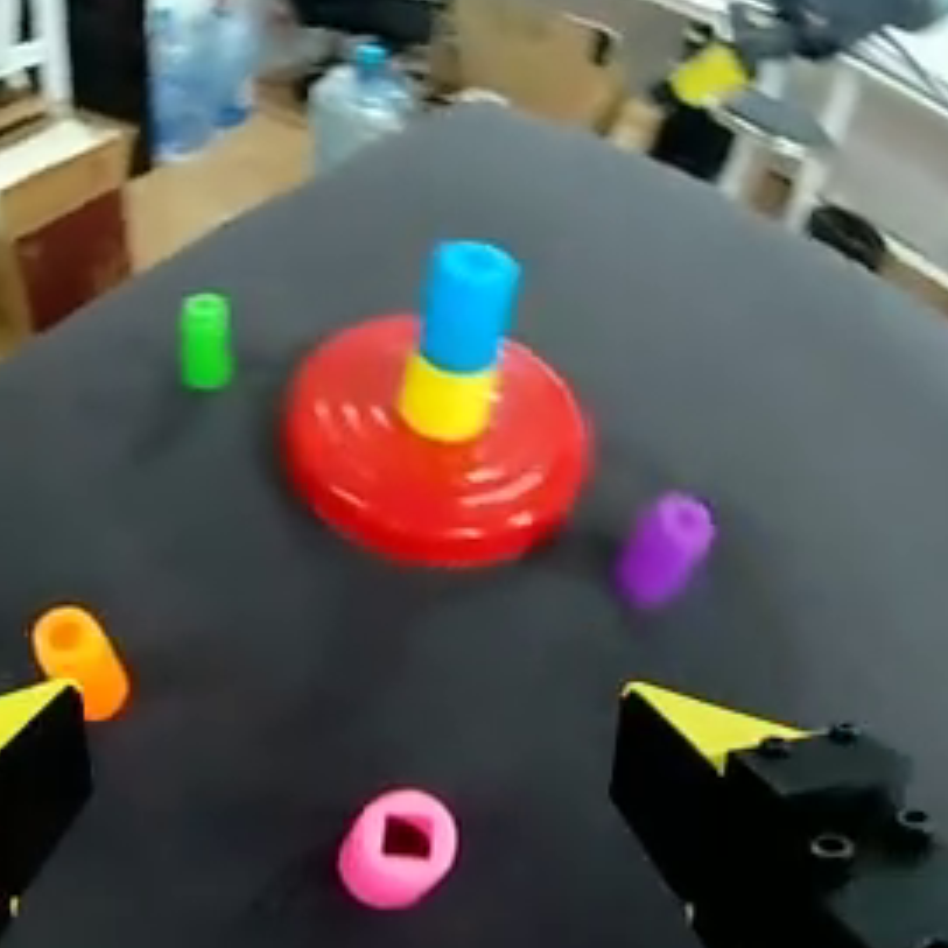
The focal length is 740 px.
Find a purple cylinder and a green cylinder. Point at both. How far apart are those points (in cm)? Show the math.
Purple cylinder: at (669, 536), depth ≈ 33.5 cm
Green cylinder: at (204, 323), depth ≈ 41.0 cm
Offset across the image ≈ 26.5 cm
Depth offset = 41.0 − 33.5 = 7.5 cm
Total distance = √(offset across the image² + depth offset²) = √(26.5² + 7.5²) = 27.5 cm
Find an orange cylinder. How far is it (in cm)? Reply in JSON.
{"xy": [71, 648], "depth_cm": 26.9}
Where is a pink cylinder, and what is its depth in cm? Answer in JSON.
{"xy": [400, 851], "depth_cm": 24.0}
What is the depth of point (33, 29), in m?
1.415
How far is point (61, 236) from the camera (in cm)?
141.5
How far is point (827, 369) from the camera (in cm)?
52.9
